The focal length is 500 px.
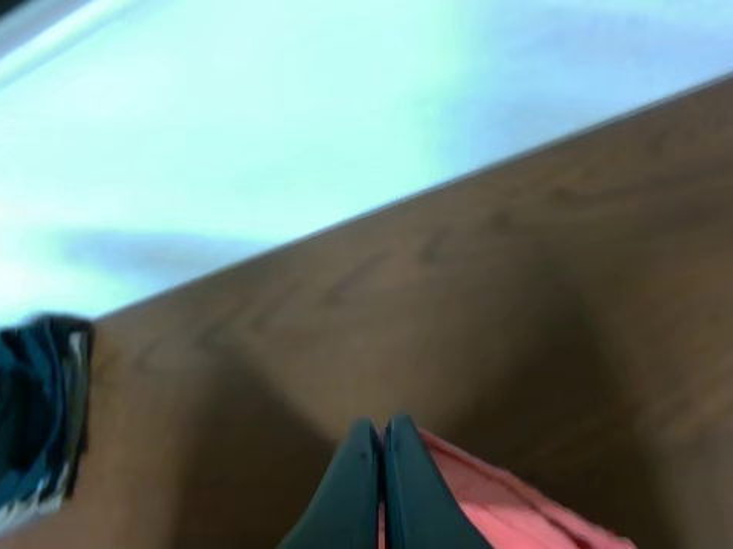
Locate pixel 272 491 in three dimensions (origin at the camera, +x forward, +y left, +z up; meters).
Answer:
(0.559, 0.105, -0.244)

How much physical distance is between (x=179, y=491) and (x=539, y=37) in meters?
0.642

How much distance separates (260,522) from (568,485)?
33.0 centimetres

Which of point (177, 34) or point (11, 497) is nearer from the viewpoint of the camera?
point (177, 34)

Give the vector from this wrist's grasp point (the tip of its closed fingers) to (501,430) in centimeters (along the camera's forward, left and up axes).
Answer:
(39.1, -13.2, -12.0)

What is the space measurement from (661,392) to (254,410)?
0.443 meters

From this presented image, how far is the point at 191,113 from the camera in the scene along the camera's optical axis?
47.5 cm

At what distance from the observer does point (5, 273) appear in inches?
25.45

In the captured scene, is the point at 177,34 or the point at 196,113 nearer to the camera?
the point at 177,34

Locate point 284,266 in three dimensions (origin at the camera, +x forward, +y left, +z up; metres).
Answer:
(0.680, 0.111, 0.012)

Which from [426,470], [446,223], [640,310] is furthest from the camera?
[446,223]

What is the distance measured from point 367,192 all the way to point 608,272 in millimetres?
290

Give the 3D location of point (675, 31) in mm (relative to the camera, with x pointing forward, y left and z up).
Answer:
(469, -301, 237)

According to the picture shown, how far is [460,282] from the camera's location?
566mm

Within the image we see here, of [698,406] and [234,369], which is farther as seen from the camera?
[234,369]

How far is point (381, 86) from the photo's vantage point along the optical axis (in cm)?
47.7

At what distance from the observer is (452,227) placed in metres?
0.597

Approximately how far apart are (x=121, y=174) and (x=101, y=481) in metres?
0.414

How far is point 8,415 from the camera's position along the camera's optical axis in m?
0.647

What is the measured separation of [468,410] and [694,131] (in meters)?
0.388

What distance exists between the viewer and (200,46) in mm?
418

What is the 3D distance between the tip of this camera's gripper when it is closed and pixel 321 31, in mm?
409

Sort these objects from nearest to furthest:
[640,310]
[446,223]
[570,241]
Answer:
[640,310]
[570,241]
[446,223]

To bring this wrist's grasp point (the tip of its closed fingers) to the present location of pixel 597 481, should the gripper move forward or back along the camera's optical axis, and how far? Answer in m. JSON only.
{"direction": "forward", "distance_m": 0.342}

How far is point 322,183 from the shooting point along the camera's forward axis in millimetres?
588

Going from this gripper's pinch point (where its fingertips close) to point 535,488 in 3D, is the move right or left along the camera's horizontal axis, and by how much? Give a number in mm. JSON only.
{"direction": "right", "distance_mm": 154}

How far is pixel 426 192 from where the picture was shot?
0.634 metres
